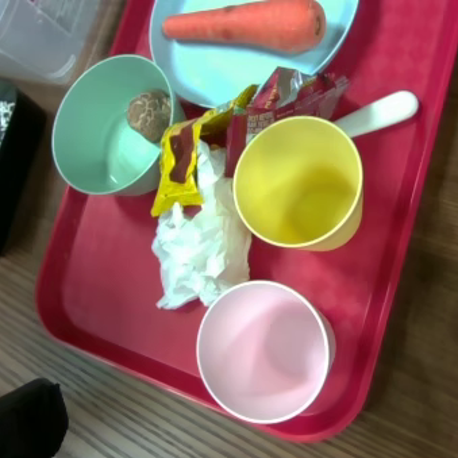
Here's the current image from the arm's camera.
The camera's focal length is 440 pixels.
1. If a flashlight at the yellow cup near (x=299, y=174) were aimed straight at the tissue near (x=203, y=242), which way across the photo would its beam point, left or right?
left
2. Do you agree or disagree: the gripper isn't to the right of the tissue near (x=203, y=242) in the wrist camera image.
disagree
